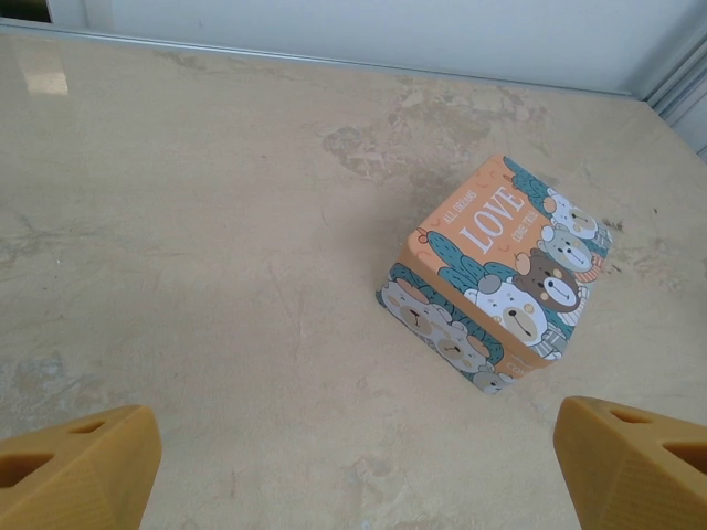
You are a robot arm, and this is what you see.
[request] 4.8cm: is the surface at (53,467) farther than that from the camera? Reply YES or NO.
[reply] YES
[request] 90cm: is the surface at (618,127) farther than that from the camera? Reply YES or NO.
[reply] NO
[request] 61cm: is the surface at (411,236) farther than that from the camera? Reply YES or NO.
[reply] NO
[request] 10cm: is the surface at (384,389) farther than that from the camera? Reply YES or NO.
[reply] YES
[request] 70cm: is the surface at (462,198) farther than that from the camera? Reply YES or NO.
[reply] NO
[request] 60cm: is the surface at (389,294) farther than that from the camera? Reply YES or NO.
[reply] NO
